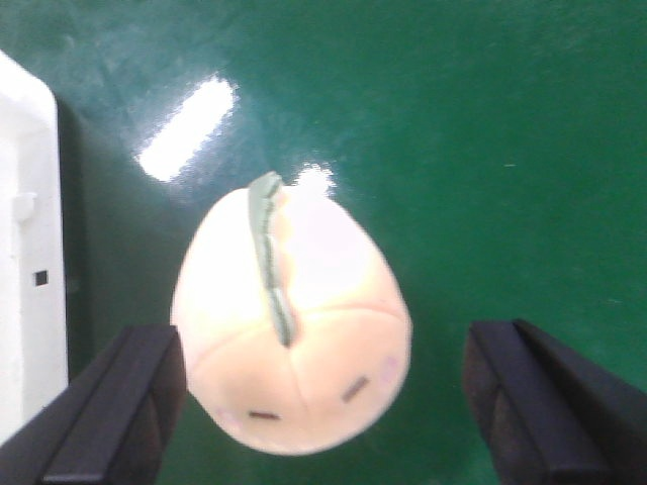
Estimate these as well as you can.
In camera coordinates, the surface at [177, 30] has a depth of 27 centimeters.
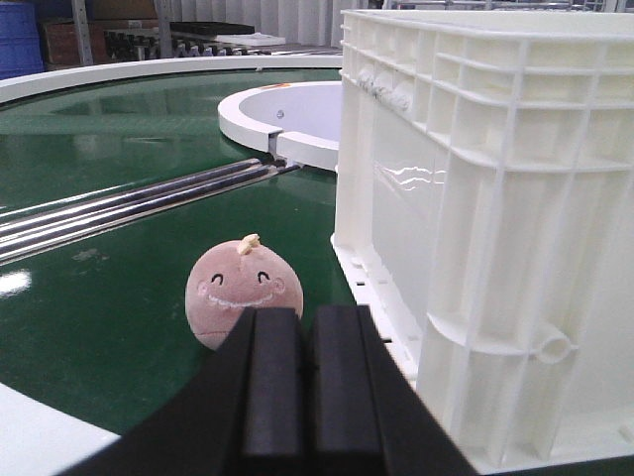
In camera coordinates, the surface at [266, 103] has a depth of 112 centimeters.
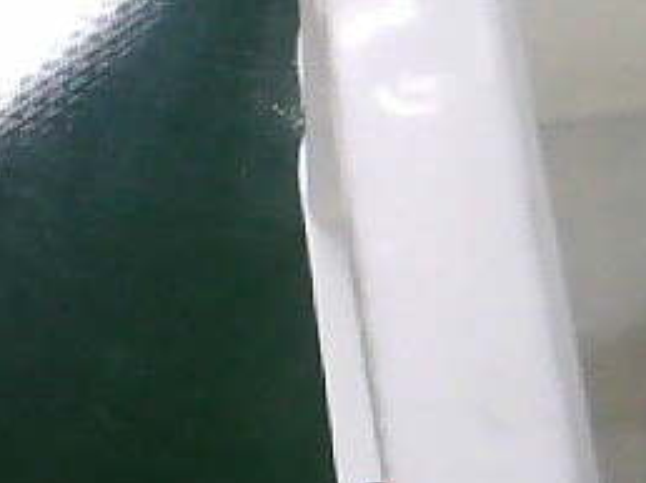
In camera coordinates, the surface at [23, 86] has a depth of 34 centimeters.
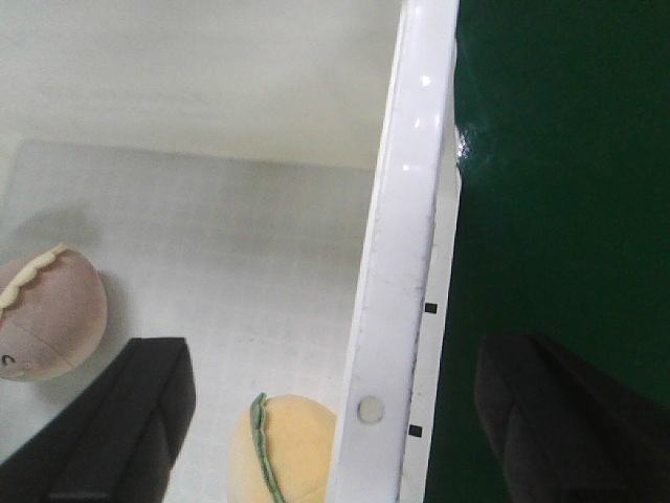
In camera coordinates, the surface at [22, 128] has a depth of 42 centimeters.
